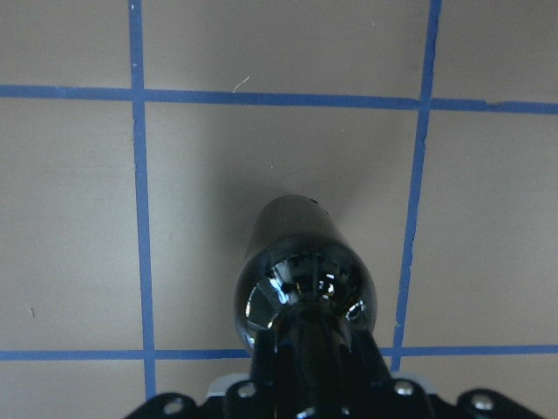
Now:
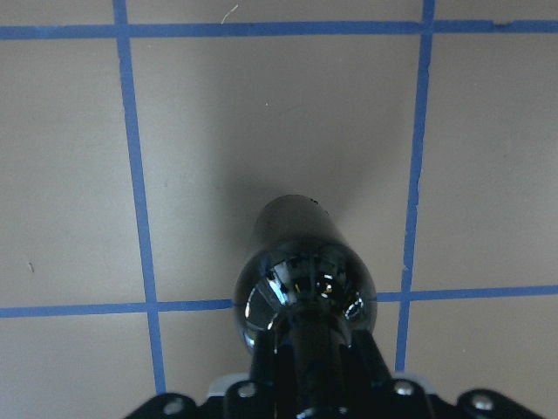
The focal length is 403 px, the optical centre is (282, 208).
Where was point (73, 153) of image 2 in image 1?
[82, 205]
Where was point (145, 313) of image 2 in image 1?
[141, 361]
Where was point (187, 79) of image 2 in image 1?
[197, 142]
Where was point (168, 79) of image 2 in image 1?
[179, 141]
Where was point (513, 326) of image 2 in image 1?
[498, 382]
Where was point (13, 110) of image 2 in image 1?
[27, 163]
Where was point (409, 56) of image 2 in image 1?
[407, 129]
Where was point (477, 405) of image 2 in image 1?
on the gripper
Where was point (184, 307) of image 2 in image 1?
[180, 356]
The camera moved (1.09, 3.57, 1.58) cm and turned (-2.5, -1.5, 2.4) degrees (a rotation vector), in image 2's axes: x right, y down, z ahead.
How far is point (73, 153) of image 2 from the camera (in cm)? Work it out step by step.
In image 1: (82, 205)
Lens distortion: small
Corrected for the turn = (82, 205) rotated by (2.5, 1.5, -2.4) degrees = (95, 196)
Disparity in y = 196 − 153 = 43 px
Pixels from centre = 196 − 208 = -12 px
Depth = (focal length × move down − pixels from centre × move ahead) ÷ disparity = (403 × 3.57 − (-12) × 1.58) ÷ 43 = (1438.71 − (-18.96)) ÷ 43 = 1457.67 ÷ 43 = 33.9 cm
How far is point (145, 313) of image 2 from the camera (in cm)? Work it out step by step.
In image 1: (141, 361)
Lens distortion: small
Corrected for the turn = (141, 361) rotated by (2.5, 1.5, -2.4) degrees = (161, 345)
Disparity in y = 345 − 313 = 32 px
Pixels from centre = 345 − 208 = 137 px
Depth = (focal length × move down − pixels from centre × move ahead) ÷ disparity = (403 × 3.57 − 137 × 1.58) ÷ 32 = (1438.71 − 216.46) ÷ 32 = 1222.25 ÷ 32 = 38.2 cm
